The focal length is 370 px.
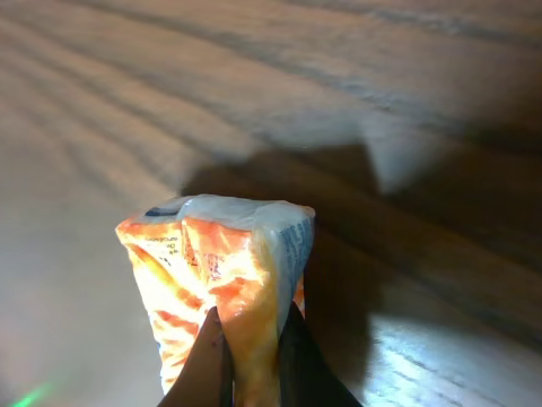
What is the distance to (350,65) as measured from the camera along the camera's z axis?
0.08 m

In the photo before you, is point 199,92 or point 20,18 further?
point 20,18

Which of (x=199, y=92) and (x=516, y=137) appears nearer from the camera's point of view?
(x=516, y=137)

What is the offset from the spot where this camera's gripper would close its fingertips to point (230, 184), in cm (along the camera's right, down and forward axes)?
(-0.4, -4.0, 0.9)

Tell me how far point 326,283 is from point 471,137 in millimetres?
48

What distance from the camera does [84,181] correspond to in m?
0.14

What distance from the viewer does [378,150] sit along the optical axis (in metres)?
0.08

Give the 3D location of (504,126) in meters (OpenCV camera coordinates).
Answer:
(0.042, -0.014, 0.068)

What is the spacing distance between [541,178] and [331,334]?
0.06m

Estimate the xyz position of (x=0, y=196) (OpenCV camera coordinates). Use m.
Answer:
(-0.146, -0.004, 0.186)

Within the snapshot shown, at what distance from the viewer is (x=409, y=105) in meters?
0.07

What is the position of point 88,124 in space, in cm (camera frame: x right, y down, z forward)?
(-6.6, -2.9, 12.8)

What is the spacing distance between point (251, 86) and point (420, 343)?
7.4 centimetres

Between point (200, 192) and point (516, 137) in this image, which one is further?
point (200, 192)

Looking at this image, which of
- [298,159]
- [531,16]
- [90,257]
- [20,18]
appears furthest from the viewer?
[90,257]

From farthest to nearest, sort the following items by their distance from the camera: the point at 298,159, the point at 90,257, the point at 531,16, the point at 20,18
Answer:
the point at 90,257 > the point at 20,18 > the point at 298,159 > the point at 531,16

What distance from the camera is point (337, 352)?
103mm

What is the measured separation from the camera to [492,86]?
0.07 metres

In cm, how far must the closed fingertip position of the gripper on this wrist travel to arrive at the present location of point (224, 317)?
1.8

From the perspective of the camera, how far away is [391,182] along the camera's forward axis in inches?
3.20

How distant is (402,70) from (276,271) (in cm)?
4.7

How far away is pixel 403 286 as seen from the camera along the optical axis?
0.09 m

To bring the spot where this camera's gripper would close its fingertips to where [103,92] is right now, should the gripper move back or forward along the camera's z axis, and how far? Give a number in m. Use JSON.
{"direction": "forward", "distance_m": 0.024}

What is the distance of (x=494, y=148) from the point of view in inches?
2.77

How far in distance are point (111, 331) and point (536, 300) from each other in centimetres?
16.2

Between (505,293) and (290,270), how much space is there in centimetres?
4.3

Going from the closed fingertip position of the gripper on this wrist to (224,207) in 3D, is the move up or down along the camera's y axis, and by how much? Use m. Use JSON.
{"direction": "up", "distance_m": 0.033}
